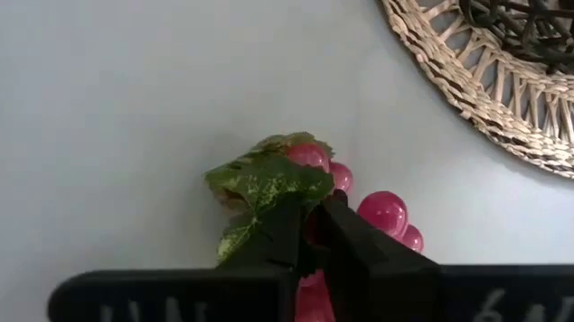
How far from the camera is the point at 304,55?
15.3 centimetres

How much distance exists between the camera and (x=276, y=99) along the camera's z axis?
14.4cm

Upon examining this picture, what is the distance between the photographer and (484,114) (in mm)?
175

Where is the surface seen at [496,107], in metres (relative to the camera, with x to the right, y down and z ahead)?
(0.129, -0.033, 0.180)

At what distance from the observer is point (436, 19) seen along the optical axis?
18.2cm

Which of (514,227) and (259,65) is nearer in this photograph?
(259,65)

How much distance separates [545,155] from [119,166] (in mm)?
240

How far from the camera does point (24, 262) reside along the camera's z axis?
103mm

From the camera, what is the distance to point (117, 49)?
12.6 cm

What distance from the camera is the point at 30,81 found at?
11.4 cm

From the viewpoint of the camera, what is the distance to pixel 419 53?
6.68 inches

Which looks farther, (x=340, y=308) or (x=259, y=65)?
(x=259, y=65)

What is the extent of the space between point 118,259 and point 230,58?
9.9cm

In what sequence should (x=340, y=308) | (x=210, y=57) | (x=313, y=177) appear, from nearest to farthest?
(x=340, y=308) → (x=313, y=177) → (x=210, y=57)

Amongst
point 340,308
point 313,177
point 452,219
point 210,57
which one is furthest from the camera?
point 452,219

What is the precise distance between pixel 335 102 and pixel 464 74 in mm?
89

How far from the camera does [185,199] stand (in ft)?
0.403

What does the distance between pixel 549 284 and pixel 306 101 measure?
12.4 centimetres

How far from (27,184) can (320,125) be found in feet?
0.402

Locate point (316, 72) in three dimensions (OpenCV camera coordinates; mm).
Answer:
(16, -46, 153)

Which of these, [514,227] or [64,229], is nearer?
[64,229]

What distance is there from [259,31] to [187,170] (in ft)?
0.258

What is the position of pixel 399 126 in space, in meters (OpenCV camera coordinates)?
(0.062, -0.019, 0.162)
